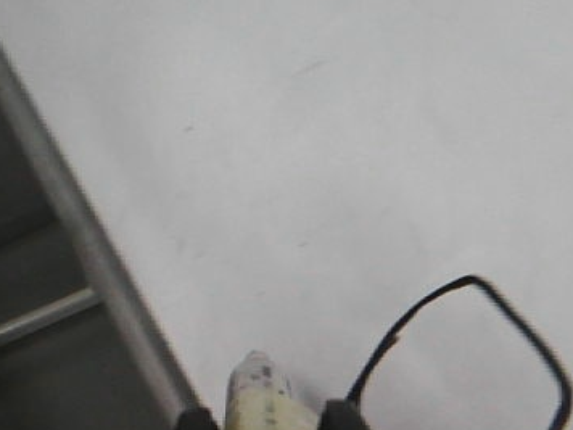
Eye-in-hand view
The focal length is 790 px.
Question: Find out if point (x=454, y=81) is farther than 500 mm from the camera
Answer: No

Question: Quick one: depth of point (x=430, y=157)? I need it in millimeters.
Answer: It's about 227 mm away.

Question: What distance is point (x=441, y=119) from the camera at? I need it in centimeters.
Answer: Approximately 22.6 cm.

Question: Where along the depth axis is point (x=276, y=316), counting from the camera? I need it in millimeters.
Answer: It's roughly 268 mm from the lens.

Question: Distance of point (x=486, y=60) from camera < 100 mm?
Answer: No

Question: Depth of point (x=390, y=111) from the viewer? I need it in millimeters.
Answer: About 237 mm.

